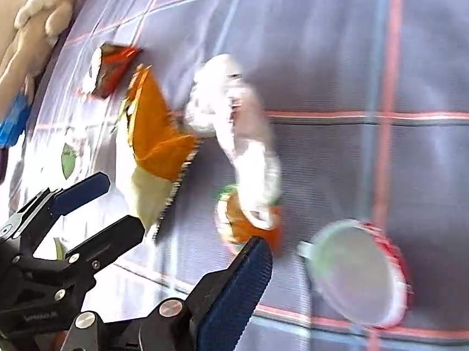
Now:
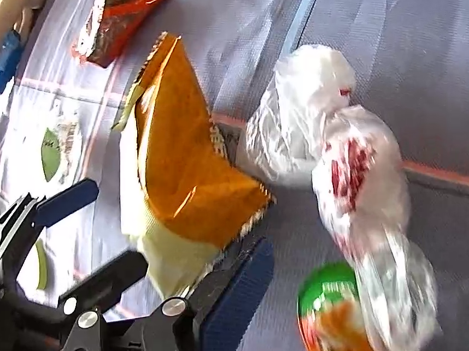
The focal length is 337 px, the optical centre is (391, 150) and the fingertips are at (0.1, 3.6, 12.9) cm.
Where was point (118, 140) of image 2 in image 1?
[115, 140]
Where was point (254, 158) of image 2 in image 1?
[189, 123]
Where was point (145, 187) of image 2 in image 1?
[132, 146]
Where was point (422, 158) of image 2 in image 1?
[282, 107]
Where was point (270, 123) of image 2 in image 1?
[196, 101]
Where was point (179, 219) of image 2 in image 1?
[149, 160]
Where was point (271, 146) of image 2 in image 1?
[197, 113]
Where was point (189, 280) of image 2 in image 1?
[158, 211]
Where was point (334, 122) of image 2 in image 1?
[223, 91]
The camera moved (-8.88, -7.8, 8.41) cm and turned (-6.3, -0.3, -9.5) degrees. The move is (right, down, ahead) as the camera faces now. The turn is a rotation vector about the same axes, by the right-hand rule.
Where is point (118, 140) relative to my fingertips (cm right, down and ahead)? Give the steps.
In image 1: (115, 140)
Lens distortion: too large to triangulate
Depth by eye ≈ 18.8 cm
Right of the camera ≈ -20.1 cm
Down from the camera ≈ -0.8 cm
From the fingertips = (right, down, depth) − fingertips = (-20.1, -0.8, 18.8) − (0.1, 3.6, 12.9) = (-20.2, -4.4, 5.9) cm
Would closing now pinch that exact spot? no
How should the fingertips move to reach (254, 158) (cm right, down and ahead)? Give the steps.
In image 1: (189, 123)
Lens distortion: too large to triangulate
Depth by eye ≈ 15.6 cm
Right of the camera ≈ -6.7 cm
Down from the camera ≈ 0.4 cm
From the fingertips = (right, down, depth) − fingertips = (-6.7, 0.4, 15.6) − (0.1, 3.6, 12.9) = (-6.8, -3.2, 2.7) cm
Would closing now pinch that exact spot? no
